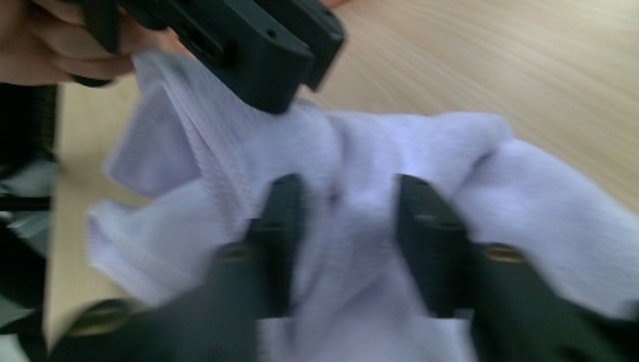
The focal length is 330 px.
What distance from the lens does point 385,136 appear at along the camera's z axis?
14.7 cm

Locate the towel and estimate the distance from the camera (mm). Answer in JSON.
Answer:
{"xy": [483, 174], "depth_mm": 153}

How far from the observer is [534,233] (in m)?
0.123

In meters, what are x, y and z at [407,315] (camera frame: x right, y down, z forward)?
(0.034, 0.052, 0.125)

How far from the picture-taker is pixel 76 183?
272 millimetres

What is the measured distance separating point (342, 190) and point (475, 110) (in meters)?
0.145

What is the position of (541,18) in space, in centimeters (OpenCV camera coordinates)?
(17.6, -12.8, 25.6)

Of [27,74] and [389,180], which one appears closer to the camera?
[389,180]

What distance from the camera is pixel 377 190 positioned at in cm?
12.0

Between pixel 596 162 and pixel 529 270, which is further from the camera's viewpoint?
pixel 596 162

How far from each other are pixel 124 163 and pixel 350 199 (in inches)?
4.90

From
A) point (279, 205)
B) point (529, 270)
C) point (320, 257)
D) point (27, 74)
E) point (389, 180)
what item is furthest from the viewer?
point (27, 74)

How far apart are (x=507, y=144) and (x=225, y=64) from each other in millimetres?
134

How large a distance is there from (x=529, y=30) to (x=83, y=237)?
36.5 centimetres

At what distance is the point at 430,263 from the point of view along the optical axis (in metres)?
0.074

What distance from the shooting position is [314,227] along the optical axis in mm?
106

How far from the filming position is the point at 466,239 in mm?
72

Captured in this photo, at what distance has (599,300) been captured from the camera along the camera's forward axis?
0.323 ft
